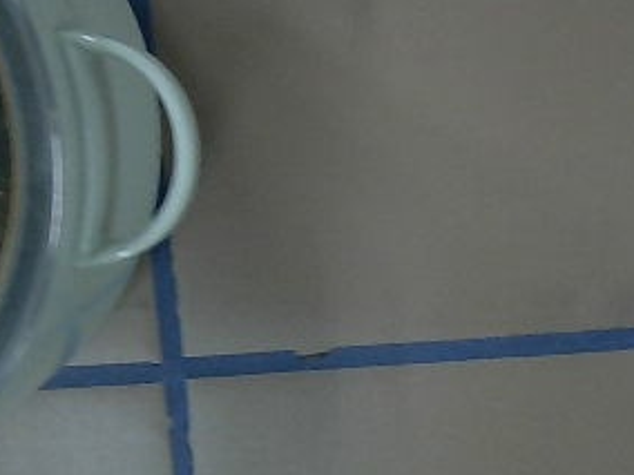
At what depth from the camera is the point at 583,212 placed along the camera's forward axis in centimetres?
42.9

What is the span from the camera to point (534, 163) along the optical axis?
0.426 m

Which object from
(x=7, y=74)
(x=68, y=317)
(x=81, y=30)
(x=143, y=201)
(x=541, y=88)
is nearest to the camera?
(x=7, y=74)

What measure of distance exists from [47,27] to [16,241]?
0.214ft

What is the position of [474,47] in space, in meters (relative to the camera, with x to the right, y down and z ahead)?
(0.064, -0.077, 0.418)

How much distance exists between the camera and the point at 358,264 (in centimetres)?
44.0

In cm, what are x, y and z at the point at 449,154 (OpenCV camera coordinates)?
(5.5, -3.4, 42.8)

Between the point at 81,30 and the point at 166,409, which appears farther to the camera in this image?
the point at 166,409

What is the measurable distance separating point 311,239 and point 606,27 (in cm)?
14.9

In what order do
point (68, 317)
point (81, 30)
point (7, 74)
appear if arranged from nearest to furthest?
point (7, 74) < point (81, 30) < point (68, 317)

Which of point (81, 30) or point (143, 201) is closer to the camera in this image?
point (81, 30)

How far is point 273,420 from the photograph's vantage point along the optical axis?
457 millimetres

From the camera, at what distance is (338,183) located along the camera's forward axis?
0.433 metres

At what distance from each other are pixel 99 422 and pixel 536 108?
23.3cm

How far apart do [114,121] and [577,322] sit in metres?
0.214

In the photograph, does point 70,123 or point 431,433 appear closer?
point 70,123

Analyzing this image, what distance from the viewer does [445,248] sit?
0.436 meters

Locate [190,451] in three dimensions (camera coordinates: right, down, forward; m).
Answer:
(-0.056, 0.095, 0.463)

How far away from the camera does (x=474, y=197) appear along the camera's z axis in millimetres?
431

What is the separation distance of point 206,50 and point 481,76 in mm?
112

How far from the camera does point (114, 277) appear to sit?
15.03 inches

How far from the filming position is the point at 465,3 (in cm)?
41.5
